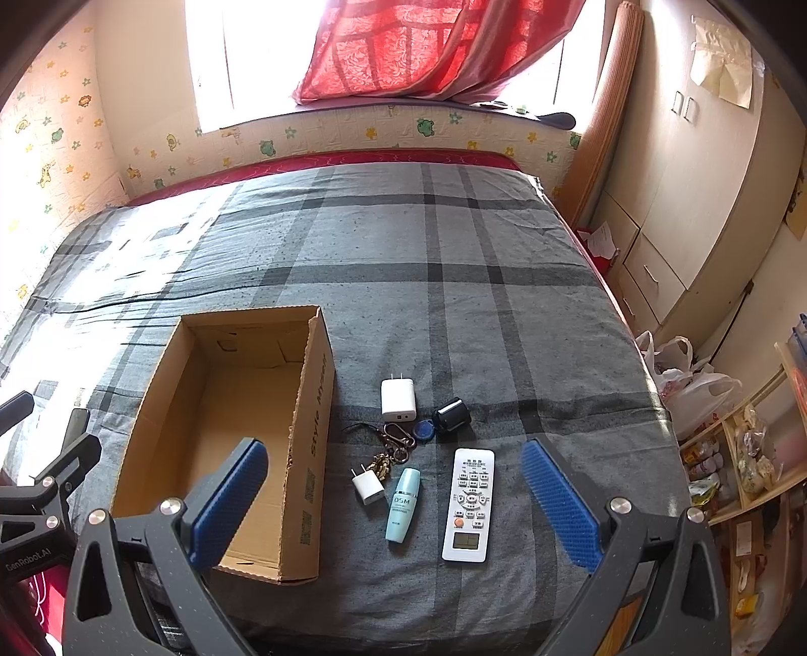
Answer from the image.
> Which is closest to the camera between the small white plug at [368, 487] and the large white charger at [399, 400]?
When the small white plug at [368, 487] and the large white charger at [399, 400] are compared by distance to the camera, the closer is the small white plug.
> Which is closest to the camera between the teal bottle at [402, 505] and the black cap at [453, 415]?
When the teal bottle at [402, 505] and the black cap at [453, 415] are compared by distance to the camera, the closer is the teal bottle.
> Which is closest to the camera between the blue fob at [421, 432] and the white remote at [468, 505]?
When the blue fob at [421, 432] and the white remote at [468, 505] are compared by distance to the camera, the closer is the white remote.
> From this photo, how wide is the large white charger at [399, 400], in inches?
The breadth of the large white charger at [399, 400] is about 1.7 in.
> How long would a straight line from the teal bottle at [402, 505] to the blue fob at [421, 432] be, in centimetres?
From the teal bottle at [402, 505] to the blue fob at [421, 432] it is 10.0 cm.
